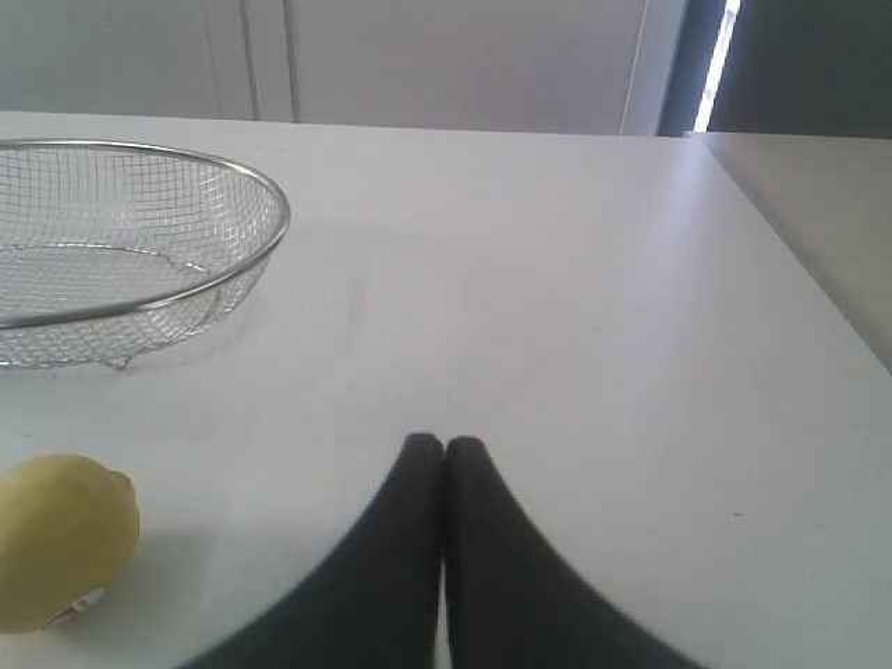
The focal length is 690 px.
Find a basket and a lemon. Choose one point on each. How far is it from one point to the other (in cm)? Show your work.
Basket: at (134, 244), depth ≈ 48.4 cm
Lemon: at (70, 516), depth ≈ 24.3 cm
Gap across the image ≈ 14.5 cm
Depth gap = 48.4 − 24.3 = 24.1 cm
Total distance = √(gap across the image² + depth gap²) = √(14.5² + 24.1²) = 28.1 cm
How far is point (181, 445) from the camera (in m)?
0.34
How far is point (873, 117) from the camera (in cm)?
82.3
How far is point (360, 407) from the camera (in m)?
0.36
